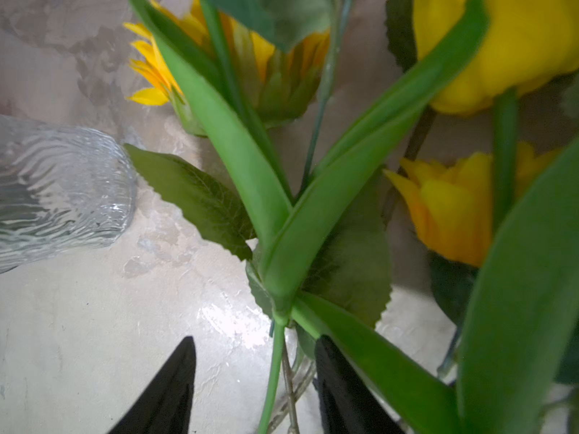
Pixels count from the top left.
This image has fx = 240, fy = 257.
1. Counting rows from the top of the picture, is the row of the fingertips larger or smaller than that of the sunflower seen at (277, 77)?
Larger
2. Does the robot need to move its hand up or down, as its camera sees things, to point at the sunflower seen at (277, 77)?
Up
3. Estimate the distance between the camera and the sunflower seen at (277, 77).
About 3.5 inches
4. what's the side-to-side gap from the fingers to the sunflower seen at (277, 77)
0.3 inches right
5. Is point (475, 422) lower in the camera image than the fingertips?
Yes
